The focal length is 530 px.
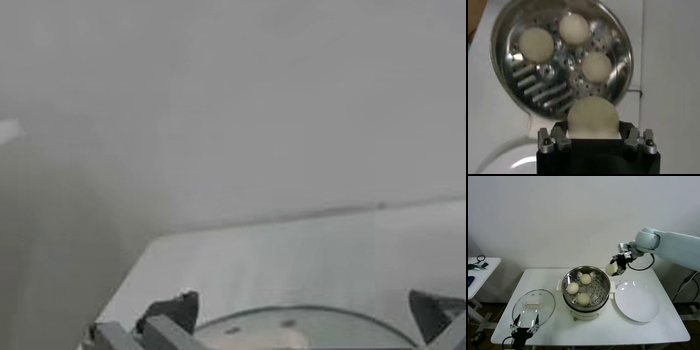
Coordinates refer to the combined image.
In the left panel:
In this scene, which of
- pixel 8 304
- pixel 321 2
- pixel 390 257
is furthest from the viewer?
pixel 8 304

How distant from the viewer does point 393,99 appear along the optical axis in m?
0.676

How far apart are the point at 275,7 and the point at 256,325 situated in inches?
15.47

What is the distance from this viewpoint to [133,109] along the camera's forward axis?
73.8cm

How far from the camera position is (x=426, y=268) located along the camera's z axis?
1.793 feet

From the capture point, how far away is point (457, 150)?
2.239ft

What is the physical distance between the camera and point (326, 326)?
477 millimetres

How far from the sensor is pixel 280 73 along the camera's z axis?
2.262ft

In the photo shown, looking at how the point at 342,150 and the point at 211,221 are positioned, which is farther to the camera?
the point at 211,221

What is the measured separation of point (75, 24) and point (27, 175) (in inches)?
9.24

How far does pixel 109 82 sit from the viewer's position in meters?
0.731

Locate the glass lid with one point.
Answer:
[289, 328]

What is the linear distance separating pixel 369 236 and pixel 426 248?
8.0 centimetres

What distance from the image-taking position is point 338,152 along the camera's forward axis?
710 millimetres

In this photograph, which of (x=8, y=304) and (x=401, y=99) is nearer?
(x=401, y=99)

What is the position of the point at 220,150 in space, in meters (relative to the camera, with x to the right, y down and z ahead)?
(-0.015, -0.033, 0.737)

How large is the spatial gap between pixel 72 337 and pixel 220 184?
0.377 m

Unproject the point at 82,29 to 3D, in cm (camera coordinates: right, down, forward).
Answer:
(-19.8, -19.2, 71.4)
